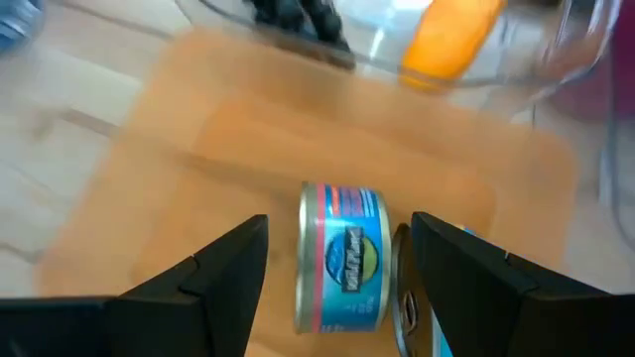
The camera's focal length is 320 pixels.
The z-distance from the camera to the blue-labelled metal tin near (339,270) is 149 mm.
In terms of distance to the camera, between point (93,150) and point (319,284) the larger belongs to point (93,150).
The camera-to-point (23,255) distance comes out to 241 mm.
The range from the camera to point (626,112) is 245 mm.
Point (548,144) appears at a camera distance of 241 mm.
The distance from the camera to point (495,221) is 227 mm.
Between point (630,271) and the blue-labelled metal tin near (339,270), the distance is 215 mm.
